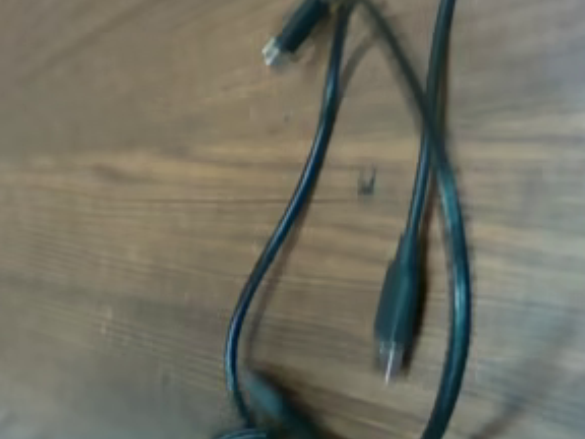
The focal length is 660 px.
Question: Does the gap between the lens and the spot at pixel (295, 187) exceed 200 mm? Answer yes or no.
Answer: Yes

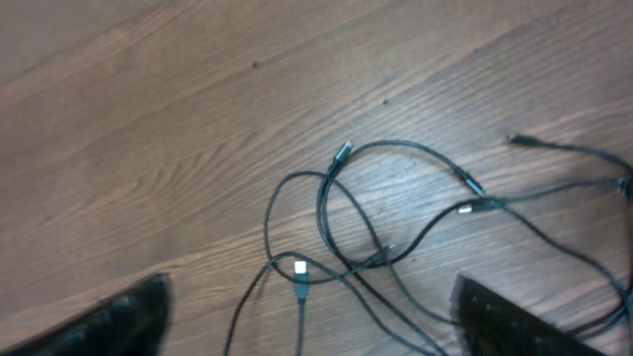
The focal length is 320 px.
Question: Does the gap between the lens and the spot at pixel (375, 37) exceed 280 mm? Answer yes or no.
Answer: Yes

